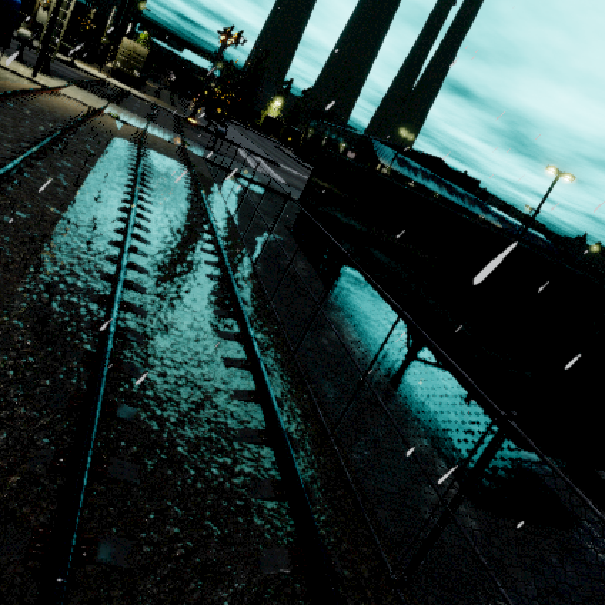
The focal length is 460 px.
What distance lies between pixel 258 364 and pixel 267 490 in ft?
6.96

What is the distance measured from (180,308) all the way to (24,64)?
24.9 metres

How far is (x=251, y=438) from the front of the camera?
5.55 metres

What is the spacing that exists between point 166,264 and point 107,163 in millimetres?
7154

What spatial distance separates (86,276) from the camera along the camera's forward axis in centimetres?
719

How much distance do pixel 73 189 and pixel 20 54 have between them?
2046 centimetres

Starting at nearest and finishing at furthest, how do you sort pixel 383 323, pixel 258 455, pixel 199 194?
pixel 258 455, pixel 383 323, pixel 199 194

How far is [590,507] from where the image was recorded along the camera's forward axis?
3.31 m

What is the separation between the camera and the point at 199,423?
542 centimetres

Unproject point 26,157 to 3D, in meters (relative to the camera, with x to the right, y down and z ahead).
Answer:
(-6.19, -3.28, 10.34)

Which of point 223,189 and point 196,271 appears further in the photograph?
point 223,189

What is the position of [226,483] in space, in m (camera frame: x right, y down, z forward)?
(-0.75, 1.78, 4.81)

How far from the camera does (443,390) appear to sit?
11352 mm

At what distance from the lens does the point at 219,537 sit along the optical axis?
4245 mm

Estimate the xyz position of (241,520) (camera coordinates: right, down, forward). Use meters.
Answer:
(-0.55, 2.00, 4.50)

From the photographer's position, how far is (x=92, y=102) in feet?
78.0

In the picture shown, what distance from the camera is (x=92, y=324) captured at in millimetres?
5988

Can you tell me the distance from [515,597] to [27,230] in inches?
351

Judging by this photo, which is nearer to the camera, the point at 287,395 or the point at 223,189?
the point at 287,395

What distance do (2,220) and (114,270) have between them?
189 centimetres

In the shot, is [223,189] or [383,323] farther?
[223,189]

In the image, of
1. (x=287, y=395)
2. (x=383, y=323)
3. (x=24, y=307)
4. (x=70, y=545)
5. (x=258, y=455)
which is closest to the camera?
(x=70, y=545)

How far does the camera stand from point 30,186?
9.31 metres
